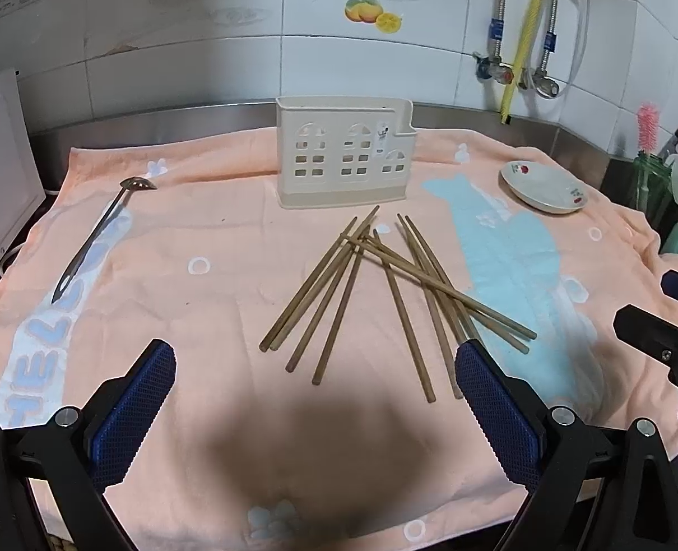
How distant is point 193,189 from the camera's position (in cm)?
46.8

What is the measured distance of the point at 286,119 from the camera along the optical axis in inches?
14.86

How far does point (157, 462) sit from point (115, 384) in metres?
0.176

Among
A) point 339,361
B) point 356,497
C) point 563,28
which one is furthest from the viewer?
point 563,28

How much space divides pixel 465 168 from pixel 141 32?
62.2cm

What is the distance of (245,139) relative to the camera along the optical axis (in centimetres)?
49.3

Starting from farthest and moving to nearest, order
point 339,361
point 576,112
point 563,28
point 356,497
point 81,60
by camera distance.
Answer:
1. point 576,112
2. point 563,28
3. point 81,60
4. point 339,361
5. point 356,497

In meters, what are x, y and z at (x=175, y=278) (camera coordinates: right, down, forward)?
(-0.172, 0.006, 0.336)

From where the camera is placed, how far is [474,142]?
1.970 feet

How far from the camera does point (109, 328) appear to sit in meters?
0.274

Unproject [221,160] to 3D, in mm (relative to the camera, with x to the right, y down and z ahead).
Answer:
(-182, -177, 493)

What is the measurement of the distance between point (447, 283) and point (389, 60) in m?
0.398

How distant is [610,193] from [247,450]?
77.4 cm

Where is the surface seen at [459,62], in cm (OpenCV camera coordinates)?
(23.1, -38.5, 52.1)

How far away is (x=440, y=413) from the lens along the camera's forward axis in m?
0.256

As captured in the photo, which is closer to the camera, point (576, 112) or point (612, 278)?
point (612, 278)

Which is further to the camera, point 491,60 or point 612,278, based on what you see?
point 491,60

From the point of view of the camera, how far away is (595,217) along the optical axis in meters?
0.490

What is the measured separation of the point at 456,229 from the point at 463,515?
36.5cm

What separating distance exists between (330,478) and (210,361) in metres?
0.138

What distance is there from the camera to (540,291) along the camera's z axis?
377mm

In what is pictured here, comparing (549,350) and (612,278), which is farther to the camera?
(612,278)

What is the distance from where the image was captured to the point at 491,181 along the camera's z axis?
59.3cm
